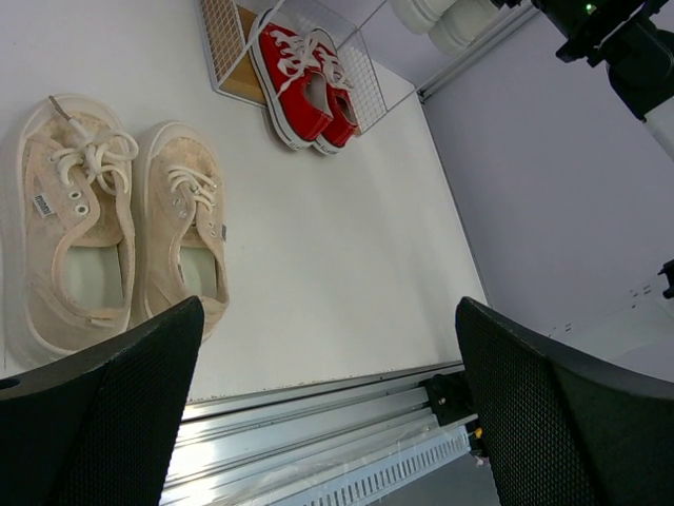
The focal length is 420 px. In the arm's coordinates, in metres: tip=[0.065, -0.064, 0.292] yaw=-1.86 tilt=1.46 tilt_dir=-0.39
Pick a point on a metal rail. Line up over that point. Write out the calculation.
Metal rail: at (317, 433)
Going straight down, the gripper lands at: (100, 416)
Error right in the image ≈ 0.227 m
Error up in the image ≈ 0.007 m (measured parallel to the ground, though from here the point appears below the landing spot)
Image right, in the arm's axes = (cos(yaw), sin(yaw)) = (cos(-1.86), sin(-1.86)) = (-0.285, -0.958)
Image up, in the arm's axes = (-sin(yaw), cos(yaw)) = (0.958, -0.285)
Move = error right · image right + error up · image up = 0.227 · (-0.285, -0.958) + 0.007 · (0.958, -0.285) = (-0.058, -0.219) m
Target = tip + move = (0.065, -0.064) + (-0.058, -0.219) = (0.007, -0.283) m
Distance to move = √((-0.058)² + (-0.219)²) = 0.227 m
Lined up already (within 0.02 m)? 0.227 ≥ 0.02, so no
